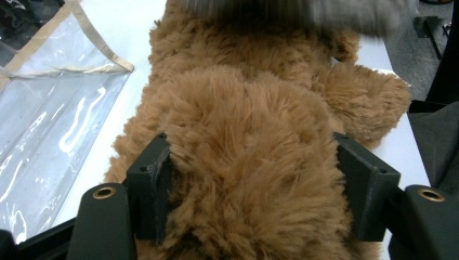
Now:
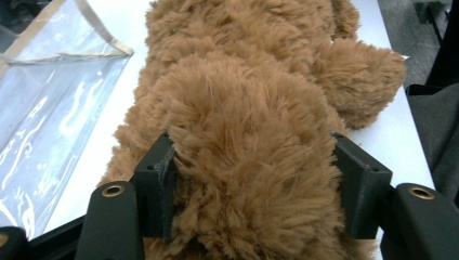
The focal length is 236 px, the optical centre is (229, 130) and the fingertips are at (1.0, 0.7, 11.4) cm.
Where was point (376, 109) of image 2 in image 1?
[377, 135]
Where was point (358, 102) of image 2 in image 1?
[357, 126]
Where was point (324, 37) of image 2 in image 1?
[323, 61]
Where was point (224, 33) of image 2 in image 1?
[225, 54]
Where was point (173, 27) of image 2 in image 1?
[176, 47]
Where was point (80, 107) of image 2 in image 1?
[80, 123]
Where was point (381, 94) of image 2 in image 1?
[382, 120]
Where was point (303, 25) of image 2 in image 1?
[303, 50]
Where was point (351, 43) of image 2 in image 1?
[351, 68]
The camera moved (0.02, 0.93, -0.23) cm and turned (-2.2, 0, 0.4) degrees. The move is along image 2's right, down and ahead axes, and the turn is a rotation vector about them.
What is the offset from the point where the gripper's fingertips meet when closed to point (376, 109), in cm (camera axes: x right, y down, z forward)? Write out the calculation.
Same point in image 1: (377, 135)
Lens distortion: small, but the point shifts too little to triangulate reliably
Estimated depth: about 17.0 cm
Right of the camera = (x - centre x) * depth / focal length = (376 - 229) * 17.0 / 236 = 10.6 cm
Down from the camera = (y - centre y) * depth / focal length = (109 - 130) * 17.0 / 236 = -1.5 cm
Offset = (right, down, depth) - fingertips = (10.6, -1.5, 17.0) - (1.0, 0.7, 11.4) = (9.6, -2.2, 5.6) cm
Between the fingers? no
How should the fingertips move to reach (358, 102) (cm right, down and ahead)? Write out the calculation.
Same point in image 1: (357, 126)
Lens distortion: small
With the camera's turn undone = (357, 126) rotated by (2.2, 0, -0.4) degrees = (357, 116)
Parallax in y = 116 - 102 = 14 px
Pixels from centre = 116 - 130 = -14 px
Depth = (focal length * move down - pixels from centre * move ahead) / parallax = (236 * 0.93 - (-14) * (-0.23)) / 14 = (219.48 - 3.22) / 14 = 216.26 / 14 = 15.4 cm
Right of the camera = (x - centre x) * depth / focal length = (358 - 229) * 15.4 / 236 = 8.4 cm
Down from the camera = (y - centre y) * depth / focal length = (102 - 130) * 15.4 / 236 = -1.8 cm
Offset = (right, down, depth) - fingertips = (8.4, -1.8, 15.4) - (1.0, 0.7, 11.4) = (7.4, -2.5, 4.0) cm
Between the fingers? no
